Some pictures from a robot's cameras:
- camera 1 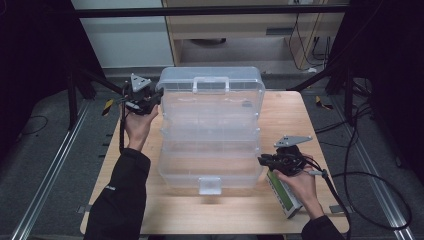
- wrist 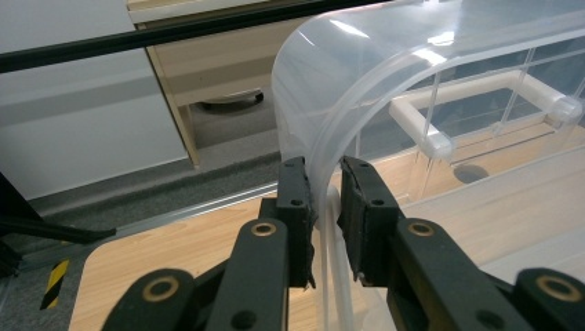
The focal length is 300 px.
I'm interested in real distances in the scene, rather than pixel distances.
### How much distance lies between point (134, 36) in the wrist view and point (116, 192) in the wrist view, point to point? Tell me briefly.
About 835 mm.

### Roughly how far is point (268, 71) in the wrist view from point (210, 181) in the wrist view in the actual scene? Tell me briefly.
About 568 mm, straight-line.

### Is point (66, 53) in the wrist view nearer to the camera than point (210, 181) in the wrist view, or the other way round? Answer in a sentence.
It's point (66, 53) in the wrist view.

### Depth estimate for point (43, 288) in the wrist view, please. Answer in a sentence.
That's 1018 mm.

